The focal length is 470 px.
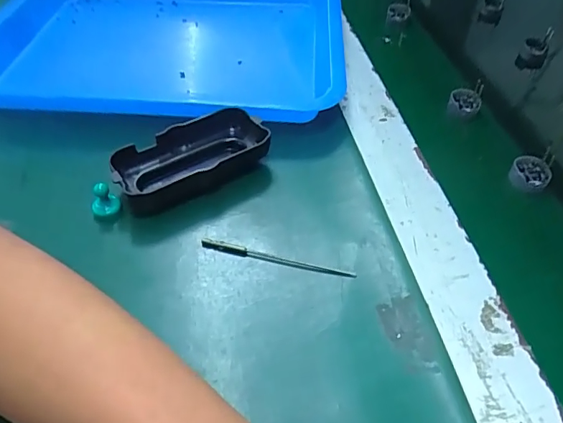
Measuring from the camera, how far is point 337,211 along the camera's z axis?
0.324 m

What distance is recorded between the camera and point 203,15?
0.599 metres

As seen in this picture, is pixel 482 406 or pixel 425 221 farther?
pixel 425 221

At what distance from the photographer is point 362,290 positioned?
0.276m

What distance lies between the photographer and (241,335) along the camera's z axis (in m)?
0.260

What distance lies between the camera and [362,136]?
38.5cm

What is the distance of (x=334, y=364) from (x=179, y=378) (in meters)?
0.089

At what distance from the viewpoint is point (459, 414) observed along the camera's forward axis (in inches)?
8.91

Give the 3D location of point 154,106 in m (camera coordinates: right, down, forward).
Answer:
(-0.103, -0.085, 0.380)

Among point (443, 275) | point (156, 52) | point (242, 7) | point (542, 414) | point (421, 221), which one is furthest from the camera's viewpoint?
point (242, 7)

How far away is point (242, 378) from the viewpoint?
9.51 inches

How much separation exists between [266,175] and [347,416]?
18.0 centimetres

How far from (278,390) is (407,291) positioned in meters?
0.094

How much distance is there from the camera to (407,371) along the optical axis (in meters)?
0.239

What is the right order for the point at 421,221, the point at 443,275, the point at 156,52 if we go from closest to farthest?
the point at 443,275 < the point at 421,221 < the point at 156,52

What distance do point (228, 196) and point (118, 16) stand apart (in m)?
0.316

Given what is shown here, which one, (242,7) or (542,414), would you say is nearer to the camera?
(542,414)

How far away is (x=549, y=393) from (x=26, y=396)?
0.242 m

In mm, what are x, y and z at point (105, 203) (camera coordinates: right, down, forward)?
(-118, -5, 316)

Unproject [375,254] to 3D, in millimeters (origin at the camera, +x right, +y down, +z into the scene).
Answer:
(59, 27, 293)

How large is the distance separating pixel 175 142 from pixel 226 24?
362 mm

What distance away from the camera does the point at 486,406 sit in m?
0.233

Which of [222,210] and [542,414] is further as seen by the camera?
[222,210]
